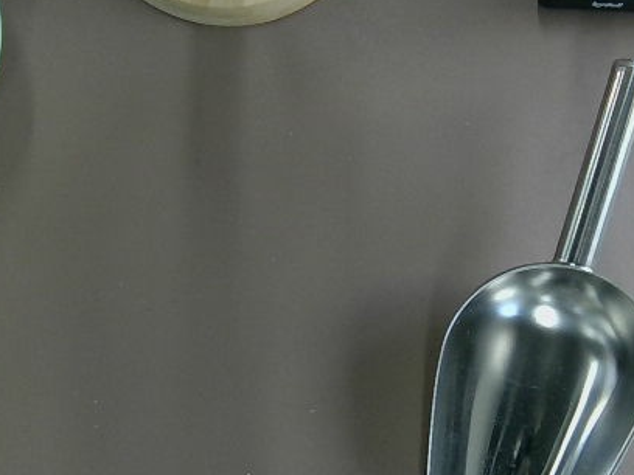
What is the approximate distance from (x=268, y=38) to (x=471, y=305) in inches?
6.85

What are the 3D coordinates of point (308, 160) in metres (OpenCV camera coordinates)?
(-0.004, -0.039, 0.370)

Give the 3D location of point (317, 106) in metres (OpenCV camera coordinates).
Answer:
(0.001, -0.067, 0.373)

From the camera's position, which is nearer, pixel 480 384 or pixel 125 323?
pixel 480 384

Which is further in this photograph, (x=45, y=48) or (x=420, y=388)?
(x=45, y=48)

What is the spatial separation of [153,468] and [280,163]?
0.536ft

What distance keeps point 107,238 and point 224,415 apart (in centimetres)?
10.5

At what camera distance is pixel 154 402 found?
0.358 m

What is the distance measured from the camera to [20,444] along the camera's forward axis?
35.8 centimetres

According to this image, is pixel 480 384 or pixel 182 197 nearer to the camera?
pixel 480 384

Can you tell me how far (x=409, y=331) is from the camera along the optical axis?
0.356 meters

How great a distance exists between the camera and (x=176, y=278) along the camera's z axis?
365mm

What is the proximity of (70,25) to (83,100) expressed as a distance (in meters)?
0.039

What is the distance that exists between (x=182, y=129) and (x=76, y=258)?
83 mm

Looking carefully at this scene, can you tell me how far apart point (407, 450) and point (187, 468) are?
0.357 feet

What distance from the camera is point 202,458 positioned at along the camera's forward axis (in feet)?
1.160

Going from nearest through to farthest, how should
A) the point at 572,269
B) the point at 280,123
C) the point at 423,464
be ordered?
the point at 572,269 → the point at 423,464 → the point at 280,123

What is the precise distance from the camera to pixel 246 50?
0.378m

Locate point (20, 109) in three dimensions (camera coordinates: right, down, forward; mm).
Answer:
(-147, -63, 378)

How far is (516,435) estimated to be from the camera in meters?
0.327

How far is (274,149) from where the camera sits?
37.1cm

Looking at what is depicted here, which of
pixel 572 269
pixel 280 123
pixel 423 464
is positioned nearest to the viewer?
pixel 572 269

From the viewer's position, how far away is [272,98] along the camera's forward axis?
1.228 feet
